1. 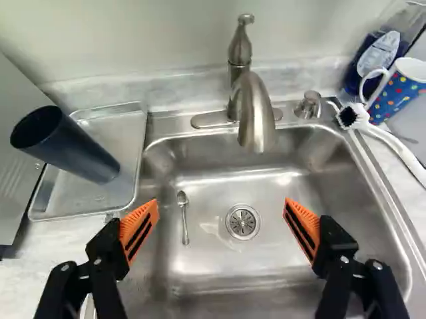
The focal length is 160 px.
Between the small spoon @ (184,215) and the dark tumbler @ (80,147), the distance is 35.6 centimeters.
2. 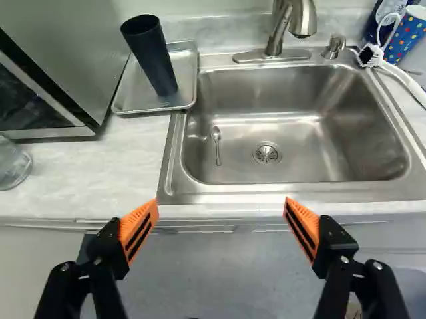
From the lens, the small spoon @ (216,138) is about 64.9 centimeters away.
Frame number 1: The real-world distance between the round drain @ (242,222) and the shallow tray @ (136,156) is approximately 38.0 centimeters.
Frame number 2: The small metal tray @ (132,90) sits 50.3 centimeters from the camera.
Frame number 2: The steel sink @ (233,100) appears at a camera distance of 62.2 centimeters.
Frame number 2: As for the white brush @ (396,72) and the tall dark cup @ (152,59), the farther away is the white brush.
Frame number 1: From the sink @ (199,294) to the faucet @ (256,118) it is 46.2 centimeters.
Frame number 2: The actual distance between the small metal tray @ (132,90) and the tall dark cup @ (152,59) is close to 17.1 centimeters.
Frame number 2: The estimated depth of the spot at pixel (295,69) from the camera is 52.2 centimeters.
